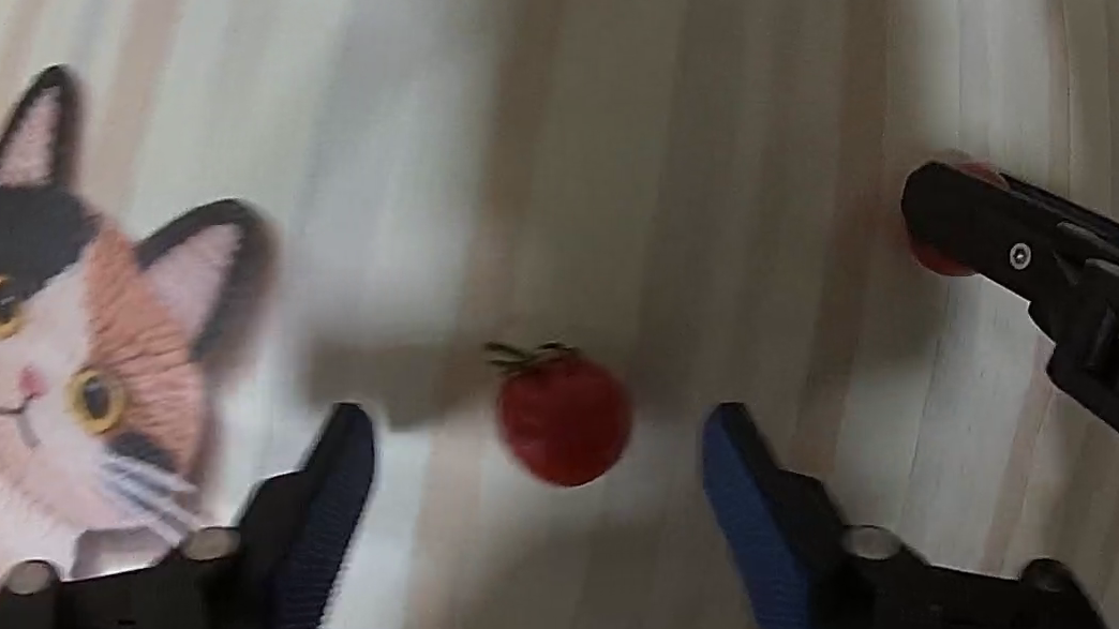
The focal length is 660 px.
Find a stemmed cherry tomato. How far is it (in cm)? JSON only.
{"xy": [563, 417], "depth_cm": 12.0}
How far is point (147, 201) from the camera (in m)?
0.128
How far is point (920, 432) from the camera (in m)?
0.140
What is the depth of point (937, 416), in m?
0.141
